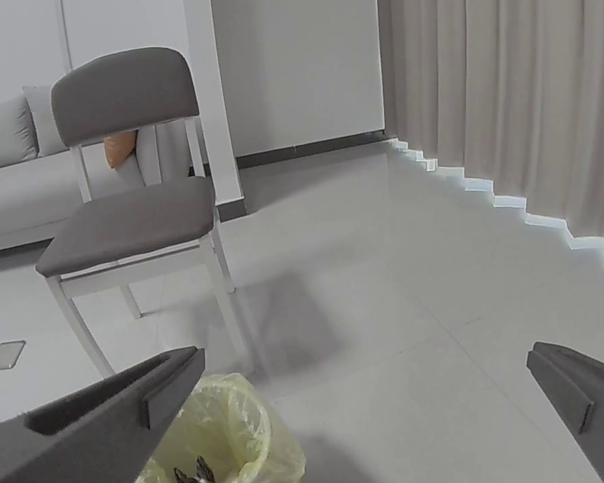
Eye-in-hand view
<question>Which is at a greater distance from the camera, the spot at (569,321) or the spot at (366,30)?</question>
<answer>the spot at (366,30)</answer>
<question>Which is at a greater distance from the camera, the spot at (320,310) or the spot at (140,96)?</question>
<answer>the spot at (320,310)</answer>
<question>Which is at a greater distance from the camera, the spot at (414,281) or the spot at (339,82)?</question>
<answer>the spot at (339,82)</answer>
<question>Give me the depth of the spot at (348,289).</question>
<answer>1140 millimetres</answer>
